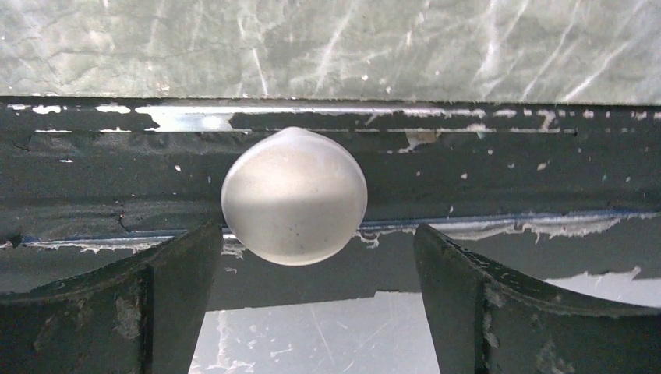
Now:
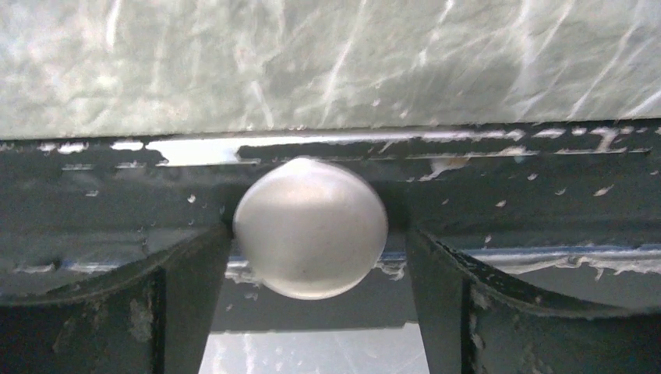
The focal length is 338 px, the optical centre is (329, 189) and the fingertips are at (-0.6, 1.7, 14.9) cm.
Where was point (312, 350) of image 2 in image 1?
[286, 325]
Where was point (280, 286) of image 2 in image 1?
[264, 258]
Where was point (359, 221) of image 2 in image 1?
[346, 192]
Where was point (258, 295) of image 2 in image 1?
[239, 269]
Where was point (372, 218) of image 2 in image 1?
[358, 189]
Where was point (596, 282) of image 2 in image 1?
[536, 245]
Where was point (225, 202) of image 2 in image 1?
[213, 171]
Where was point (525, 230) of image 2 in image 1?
[482, 200]
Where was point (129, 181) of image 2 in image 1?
[112, 147]
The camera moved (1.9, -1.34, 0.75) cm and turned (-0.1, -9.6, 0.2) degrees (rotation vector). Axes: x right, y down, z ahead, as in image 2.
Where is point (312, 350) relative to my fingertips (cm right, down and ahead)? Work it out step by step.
In image 1: (286, 325)
Lens distortion: small
Corrected for the turn = (286, 325) rotated by (0.1, 9.6, -0.2) degrees = (343, 323)
Parallax in x = 343 − 312 = 31 px
Pixels from centre = 343 − 329 = 14 px
Depth = (focal length × move right − pixels from centre × move ahead) / parallax = (338 × 1.9 − 14 × 0.75) / 31 = (642.2 − 10.5) / 31 = 631.7 / 31 = 20.4 cm
Right of the camera = (x − centre x) × depth / focal length = (312 − 329) × 20.4 / 338 = -1.0 cm
Down from the camera = (y − centre y) × depth / focal length = (350 − 189) × 20.4 / 338 = 9.7 cm
From the fingertips = (right, down, depth) − fingertips = (-1.0, 9.7, 20.4) − (-0.6, 1.7, 14.9) = (-0.4, 8.0, 5.5) cm
Between the fingers? no
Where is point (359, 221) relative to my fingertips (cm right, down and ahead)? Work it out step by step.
In image 1: (346, 192)
Lens distortion: small
Corrected for the turn = (346, 192) rotated by (0.1, 9.6, -0.2) degrees = (404, 191)
Parallax in x = 404 − 359 = 45 px
Pixels from centre = 404 − 329 = 75 px
Depth = (focal length × move right − pixels from centre × move ahead) / parallax = (338 × 1.9 − 75 × 0.75) / 45 = (642.2 − 56.25) / 45 = 585.95 / 45 = 13.0 cm
Right of the camera = (x − centre x) × depth / focal length = (359 − 329) × 13.0 / 338 = 1.2 cm
Down from the camera = (y − centre y) × depth / focal length = (221 − 189) × 13.0 / 338 = 1.2 cm
From the fingertips = (right, down, depth) − fingertips = (1.2, 1.2, 13.0) − (-0.6, 1.7, 14.9) = (1.8, -0.5, -1.9) cm
Between the fingers? no
